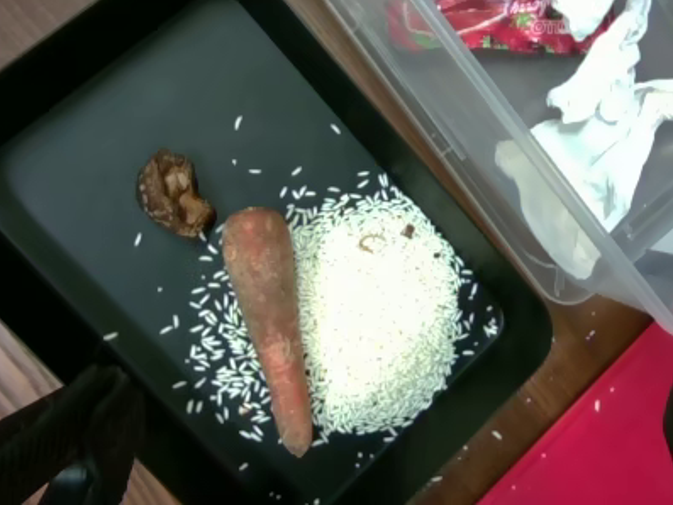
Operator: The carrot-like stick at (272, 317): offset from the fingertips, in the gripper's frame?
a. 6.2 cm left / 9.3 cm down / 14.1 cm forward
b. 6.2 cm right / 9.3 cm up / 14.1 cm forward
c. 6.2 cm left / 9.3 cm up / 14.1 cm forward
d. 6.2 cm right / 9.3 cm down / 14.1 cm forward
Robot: a
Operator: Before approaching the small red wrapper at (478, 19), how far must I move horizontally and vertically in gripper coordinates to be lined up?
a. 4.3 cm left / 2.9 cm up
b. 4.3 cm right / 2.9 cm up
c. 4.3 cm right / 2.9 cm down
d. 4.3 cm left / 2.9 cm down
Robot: b
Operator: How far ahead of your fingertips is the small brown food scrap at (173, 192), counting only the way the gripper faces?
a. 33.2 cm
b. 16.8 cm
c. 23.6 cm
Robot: b
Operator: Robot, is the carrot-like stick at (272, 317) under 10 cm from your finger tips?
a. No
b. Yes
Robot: a
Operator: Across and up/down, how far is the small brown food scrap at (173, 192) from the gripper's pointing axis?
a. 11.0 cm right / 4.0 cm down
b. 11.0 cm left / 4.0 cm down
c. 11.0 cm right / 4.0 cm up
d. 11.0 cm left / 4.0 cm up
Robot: b
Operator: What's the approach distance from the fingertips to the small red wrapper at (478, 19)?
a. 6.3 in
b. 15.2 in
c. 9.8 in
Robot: c
